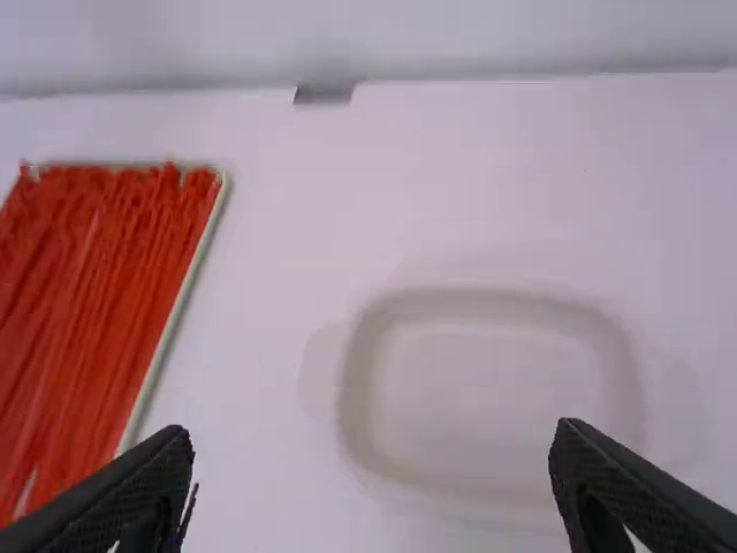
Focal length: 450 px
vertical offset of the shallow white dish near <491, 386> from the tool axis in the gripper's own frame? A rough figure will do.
0.13 metres down
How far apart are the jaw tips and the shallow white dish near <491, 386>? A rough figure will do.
about 0.23 metres
